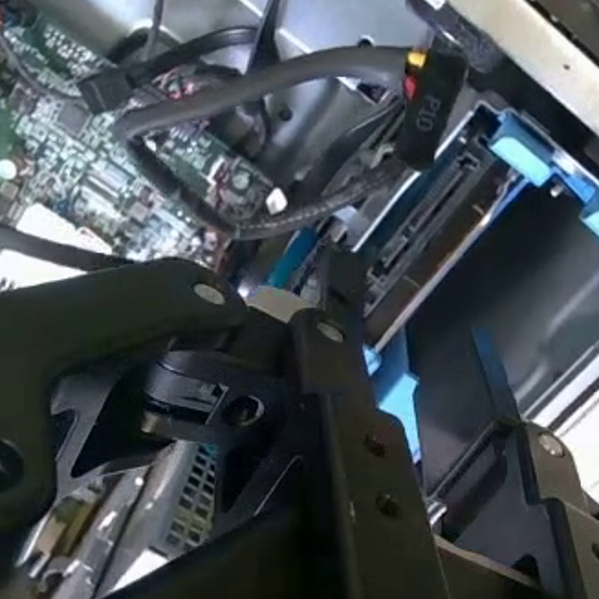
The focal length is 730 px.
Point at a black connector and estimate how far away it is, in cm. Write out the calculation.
Position in the image: (435, 88)
Edge pixels: (405, 162), (447, 53)
Apparent span = sqrt((447 - 405)^2 + (162 - 53)^2) = 117 px
Real span: about 2.2 cm
Distance from the camera = focal length * real span / apparent span = 730 * 2.2 / 117 = 13.7 cm
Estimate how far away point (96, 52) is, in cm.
30.1
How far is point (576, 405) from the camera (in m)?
0.205
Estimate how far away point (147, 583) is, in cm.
6.8
